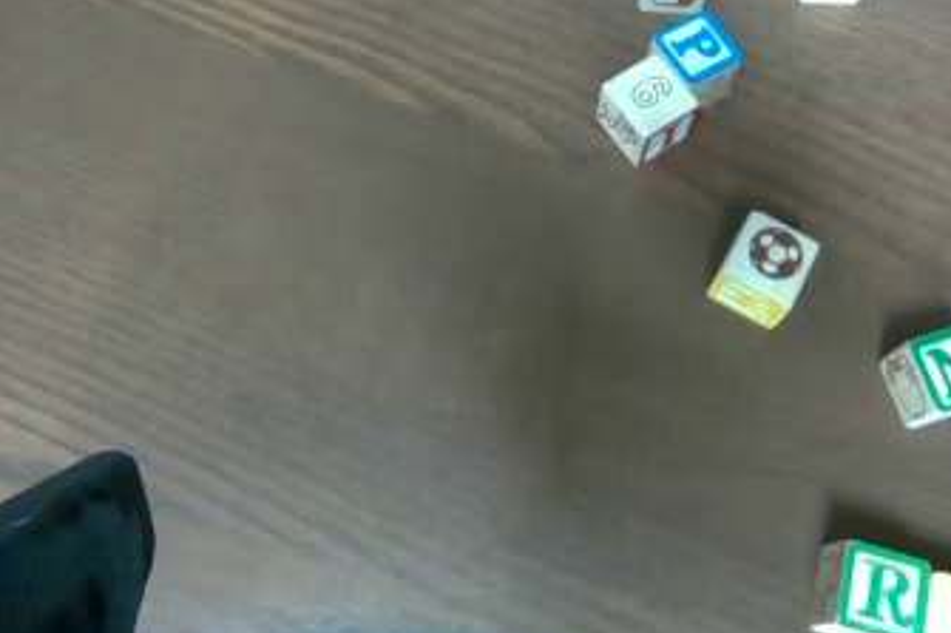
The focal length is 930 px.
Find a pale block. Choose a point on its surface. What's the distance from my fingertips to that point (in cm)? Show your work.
Where the fingertips would meet: at (585, 508), depth ~ 9.5 cm
Pale block: at (648, 106), depth ~ 38.1 cm
Forward = object depth - fingertip depth = 38.1 - 9.5 = 28.6 cm
Right of the fingertips ~ 2.3 cm
Down from the fingertips ~ -6.5 cm
Total distance = sqrt(forward**2 + right**2 + down**2) = sqrt(28.6**2 + 2.3**2 + (-6.5)**2) = 29.4 cm
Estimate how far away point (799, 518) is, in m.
0.34
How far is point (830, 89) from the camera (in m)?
0.43
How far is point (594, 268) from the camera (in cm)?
38.0
